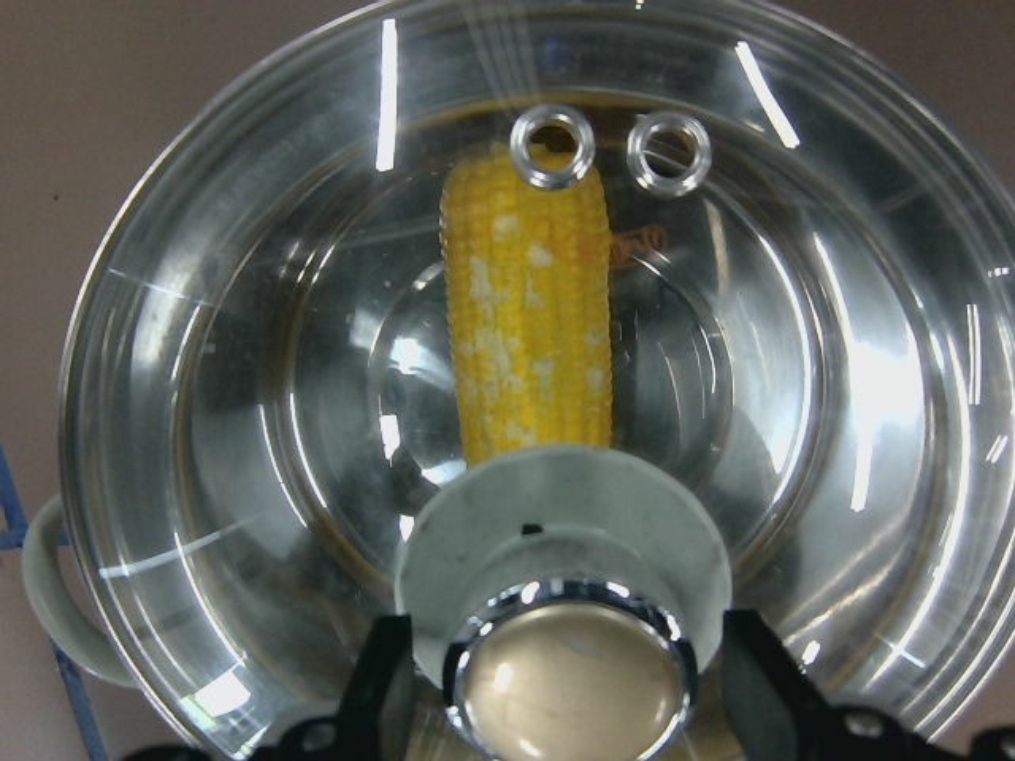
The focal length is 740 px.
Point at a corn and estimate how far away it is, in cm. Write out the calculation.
Pixel: (527, 249)
Edge pixels: (447, 309), (607, 295)
Apparent size = √((607 − 447)² + (309 − 295)²) = 161 px
Physical size ≈ 4.8 cm
Distance = focal length × physical size / apparent size = 740 × 4.8 / 161 = 22.1 cm
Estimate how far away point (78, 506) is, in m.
0.18
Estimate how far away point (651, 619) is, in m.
0.13
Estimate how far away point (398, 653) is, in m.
0.14
